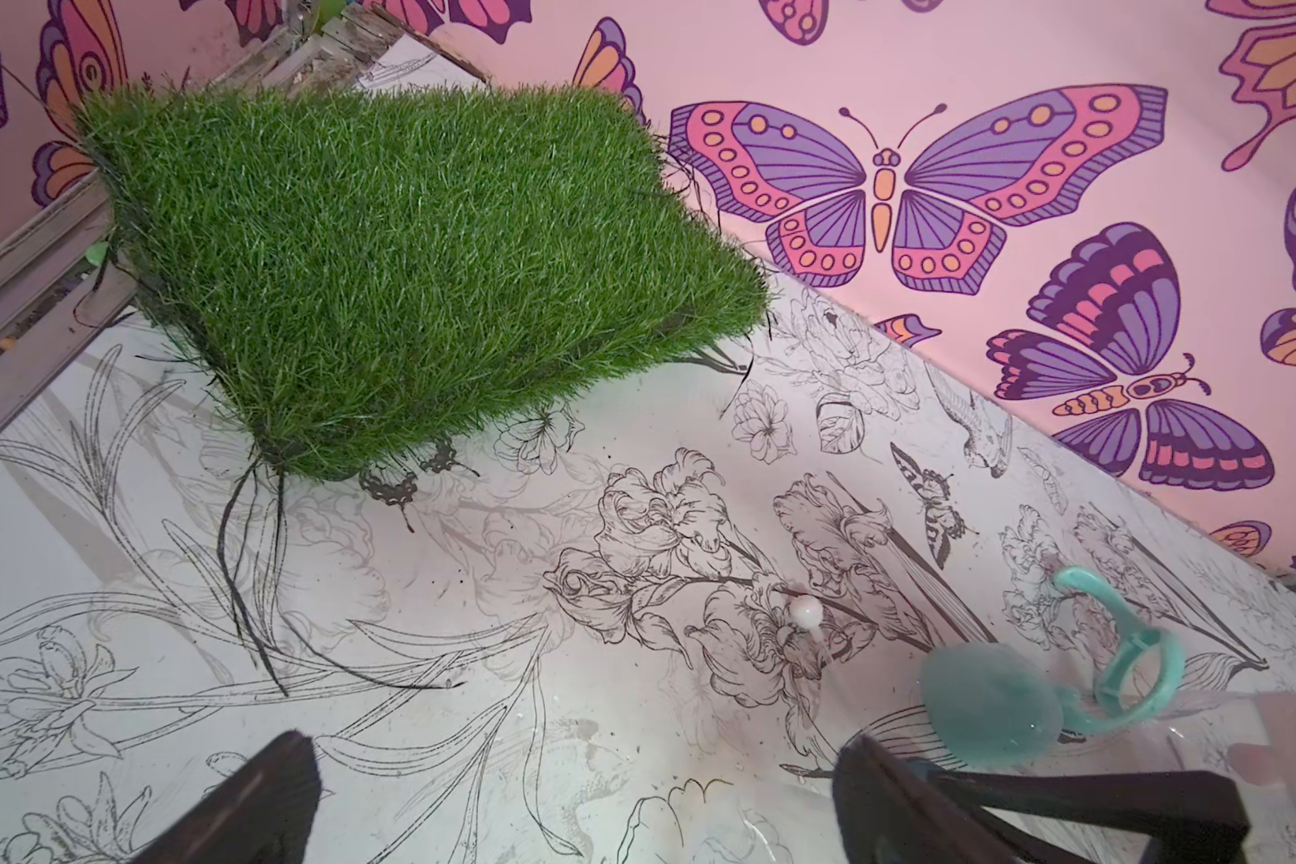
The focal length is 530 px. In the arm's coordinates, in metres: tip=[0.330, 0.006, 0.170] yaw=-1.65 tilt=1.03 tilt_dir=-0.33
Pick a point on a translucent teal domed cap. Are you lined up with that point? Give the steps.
Translucent teal domed cap: pixel (988, 712)
Going straight down, the gripper lands at: (436, 774)
Error right in the picture ≈ 0.311 m
Error up in the picture ≈ 0.029 m
Picture right, in the arm's axes = (cos(yaw), sin(yaw)) = (cos(-1.65), sin(-1.65)) = (-0.079, -0.997)
Picture up, in the arm's axes = (-sin(yaw), cos(yaw)) = (0.997, -0.079)
Move = error right × picture right + error up × picture up = 0.311 × (-0.079, -0.997) + 0.029 × (0.997, -0.079) = (0.004, -0.312) m
Target = tip + move = (0.330, 0.006) + (0.004, -0.312) = (0.334, -0.306) m
Length of the move = √(0.004² + (-0.312)²) = 0.312 m
Lined up (within 0.02 m)? 0.312 ≥ 0.02, so no
